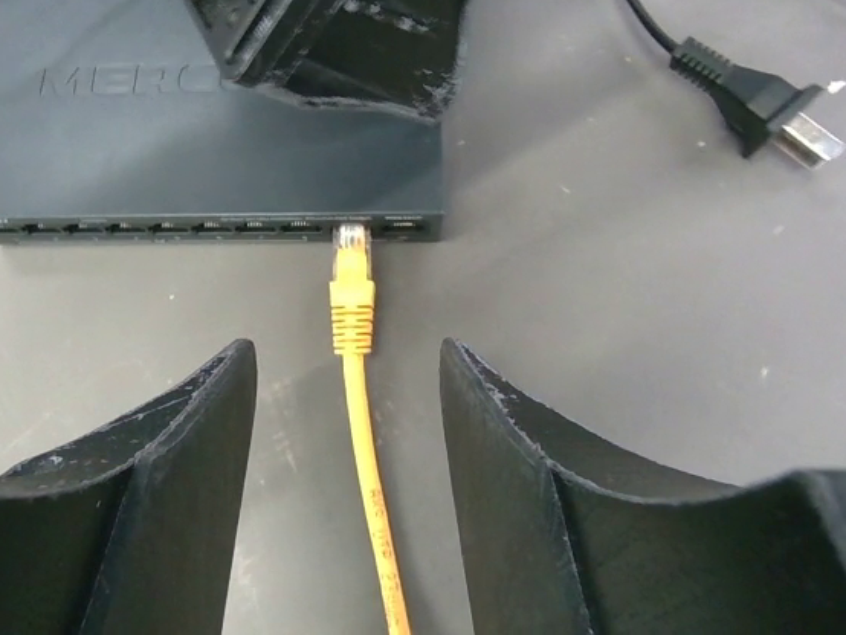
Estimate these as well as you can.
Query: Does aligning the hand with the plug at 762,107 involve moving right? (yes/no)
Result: Yes.
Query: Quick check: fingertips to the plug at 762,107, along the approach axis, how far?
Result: The forward distance from the fingertips along the tool axis to the plug at 762,107 is 7.2 cm.
